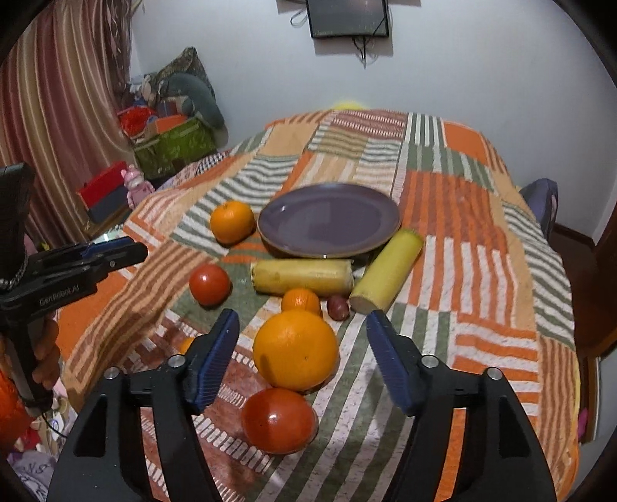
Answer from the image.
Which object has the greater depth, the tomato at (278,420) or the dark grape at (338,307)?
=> Comparing the dark grape at (338,307) and the tomato at (278,420), the more distant object is the dark grape.
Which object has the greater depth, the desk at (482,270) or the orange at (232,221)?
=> Comparing the orange at (232,221) and the desk at (482,270), the more distant object is the orange.
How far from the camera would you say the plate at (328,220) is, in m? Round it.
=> Looking through the camera, the plate at (328,220) is about 0.33 meters away.
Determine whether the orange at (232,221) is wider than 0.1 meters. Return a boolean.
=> false
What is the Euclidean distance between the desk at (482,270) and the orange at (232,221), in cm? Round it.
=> The desk at (482,270) and the orange at (232,221) are 33 centimeters apart.
